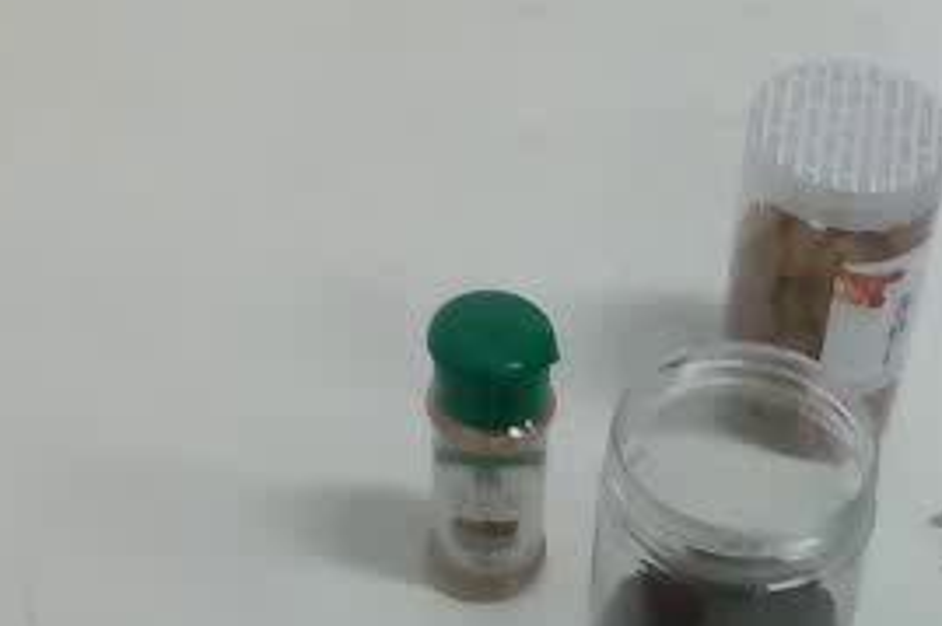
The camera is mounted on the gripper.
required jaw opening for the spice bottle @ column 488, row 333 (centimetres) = 3
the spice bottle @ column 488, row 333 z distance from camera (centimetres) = 60
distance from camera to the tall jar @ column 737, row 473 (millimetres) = 464
